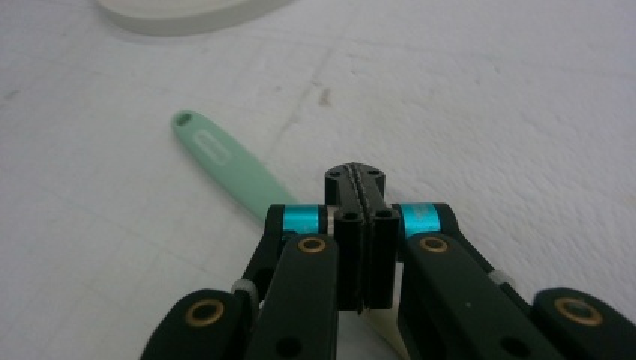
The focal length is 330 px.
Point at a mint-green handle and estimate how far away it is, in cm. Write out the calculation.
Pixel: (237, 170)
Edges: (215, 179), (245, 149)
Span in pixels = √((245 − 215)² + (179 − 149)²) = 42 px
True span ≈ 1.8 cm
Distance from the camera = focal length × true span / span in pixels = 330 × 1.8 / 42 = 14.1 cm
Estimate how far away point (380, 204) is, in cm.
8.1
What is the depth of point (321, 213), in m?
0.08
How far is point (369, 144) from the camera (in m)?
0.13
